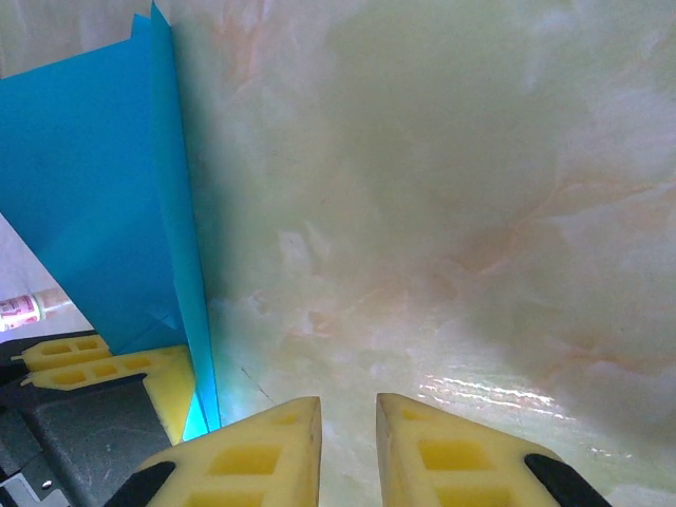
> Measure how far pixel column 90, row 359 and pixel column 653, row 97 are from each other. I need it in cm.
approximately 19.7 centimeters
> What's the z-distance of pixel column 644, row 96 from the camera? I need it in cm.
approximately 7.1 centimeters
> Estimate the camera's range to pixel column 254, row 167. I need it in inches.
approximately 5.6 inches
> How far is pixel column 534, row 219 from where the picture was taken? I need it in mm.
approximately 88 millimeters
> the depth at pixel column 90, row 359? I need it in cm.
approximately 16.7 centimeters
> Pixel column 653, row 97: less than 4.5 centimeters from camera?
no
